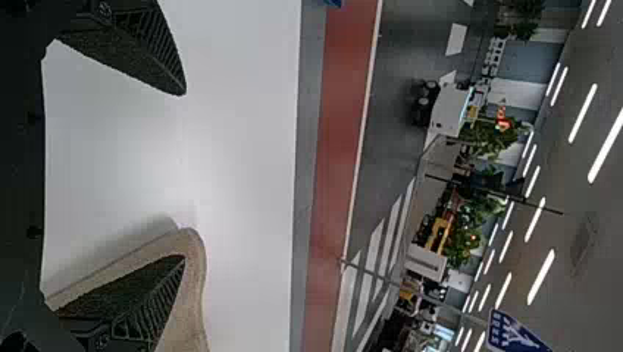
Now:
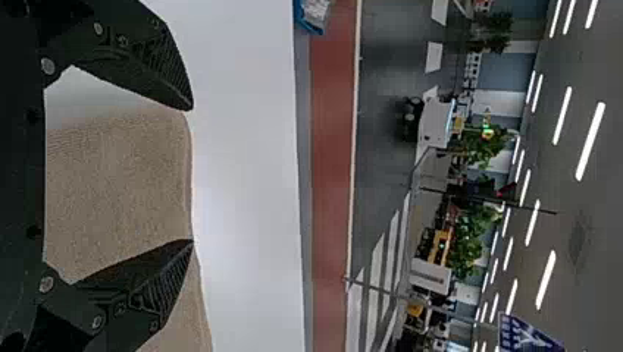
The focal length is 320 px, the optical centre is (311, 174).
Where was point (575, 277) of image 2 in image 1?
[571, 279]
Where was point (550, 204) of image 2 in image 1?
[556, 203]
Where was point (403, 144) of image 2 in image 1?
[413, 129]
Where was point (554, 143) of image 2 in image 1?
[570, 141]
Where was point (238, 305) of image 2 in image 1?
[212, 323]
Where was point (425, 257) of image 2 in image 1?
[422, 243]
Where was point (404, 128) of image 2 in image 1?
[417, 112]
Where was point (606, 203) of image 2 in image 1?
[615, 208]
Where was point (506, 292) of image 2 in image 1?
[498, 284]
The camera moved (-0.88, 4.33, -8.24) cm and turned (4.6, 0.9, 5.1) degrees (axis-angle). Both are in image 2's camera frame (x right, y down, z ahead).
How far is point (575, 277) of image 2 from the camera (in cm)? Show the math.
Match in image 1: (571, 279)
Lens distortion: small
Without the rotation = (571, 279) rotated by (-4.6, -0.9, -5.1) degrees = (579, 283)
Parallax in y = 283 - 277 = 6 px, too small to triangulate
Depth: about 469.1 cm
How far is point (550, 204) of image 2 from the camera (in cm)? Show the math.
Match in image 1: (556, 203)
Lens distortion: small
Without the rotation = (556, 203) rotated by (-4.6, -0.9, -5.1) degrees = (553, 207)
Parallax in x = 553 - 550 = 3 px, too small to triangulate
Depth: about 669.6 cm
